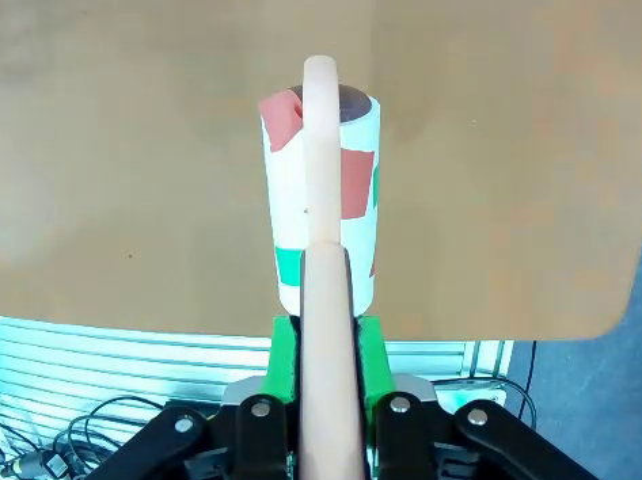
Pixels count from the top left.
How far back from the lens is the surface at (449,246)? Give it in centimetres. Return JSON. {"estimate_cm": 39.1}
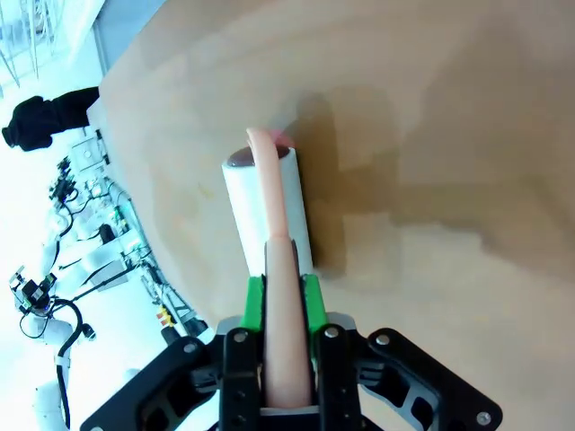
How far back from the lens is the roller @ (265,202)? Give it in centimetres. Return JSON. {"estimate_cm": 16.6}
